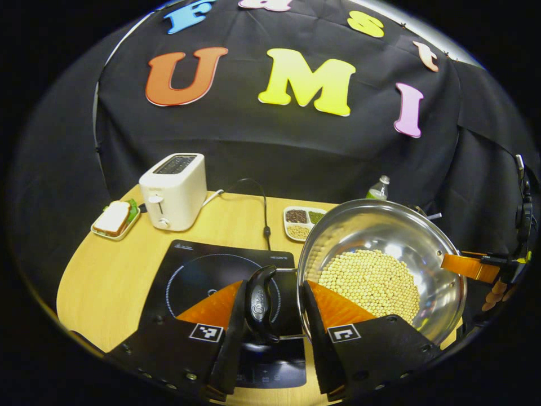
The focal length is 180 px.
Question: Compute the depth of the steel pot seen at (389, 231) in camera coordinates. Report lengths in m.
Answer: 0.225

Question: how far between the steel pot seen at (389, 231) and the white toaster seen at (174, 192)
Report lengths in m.
Answer: 0.419

Question: Please compute the straight-line distance between the point at (240, 235) and the black induction cooktop seen at (203, 270). Report lengths in m.
Answer: 0.162

Question: What's the distance between the point at (408, 198) and the point at (206, 118) (m)?
Answer: 0.930

Question: Does the point at (394, 159) appear closer to the camera than the black induction cooktop seen at (203, 270) in this picture?
Answer: Nope

Question: Range to the white toaster seen at (174, 192) (m)?
Answer: 0.357

